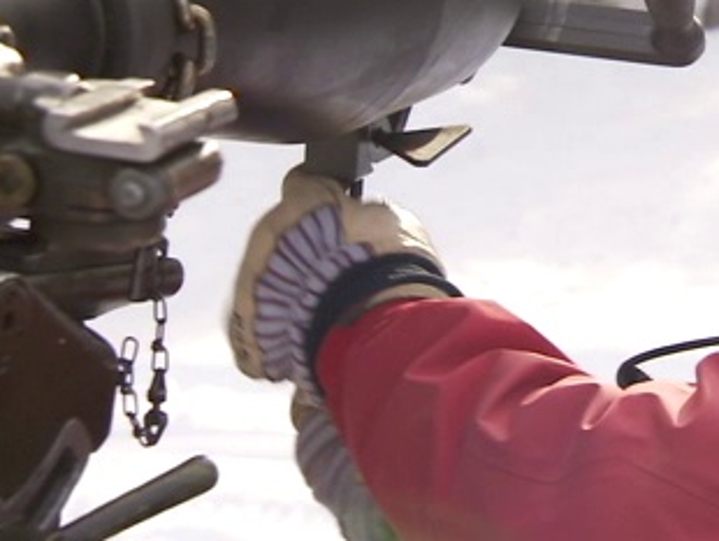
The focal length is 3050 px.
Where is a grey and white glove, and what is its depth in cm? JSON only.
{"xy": [321, 275], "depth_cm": 183.0}
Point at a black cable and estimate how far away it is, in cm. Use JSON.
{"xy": [671, 349], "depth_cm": 205.5}
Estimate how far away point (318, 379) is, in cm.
182.9
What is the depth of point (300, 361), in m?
1.84
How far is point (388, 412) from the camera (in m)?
1.77
